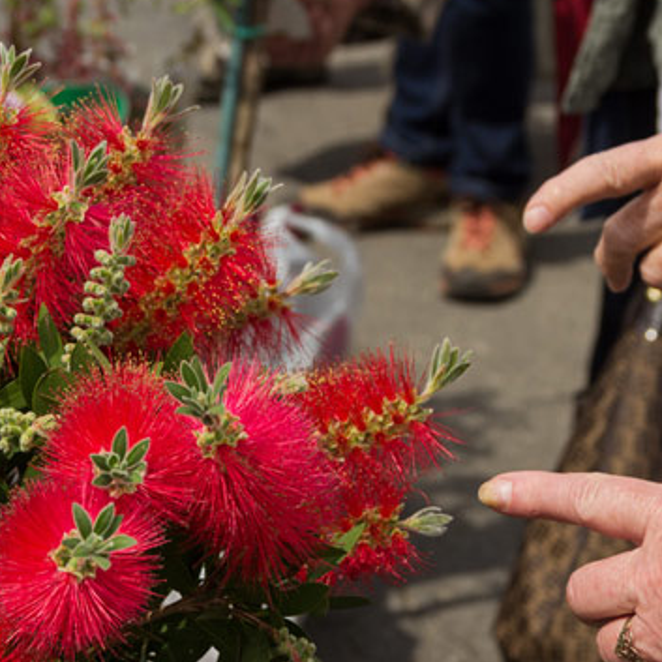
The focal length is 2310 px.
Q: How wide is the sneaker with white sole at (x=484, y=252) where the fingers would close on it?
A: Approximately 0.11 m.
Q: The patterned handbag at (x=563, y=548) to the sneaker with white sole at (x=484, y=252), how far?
A: Approximately 1.17 m.
Q: The sneaker with white sole at (x=484, y=252) or the patterned handbag at (x=563, y=548), farther from camera?
A: The sneaker with white sole.
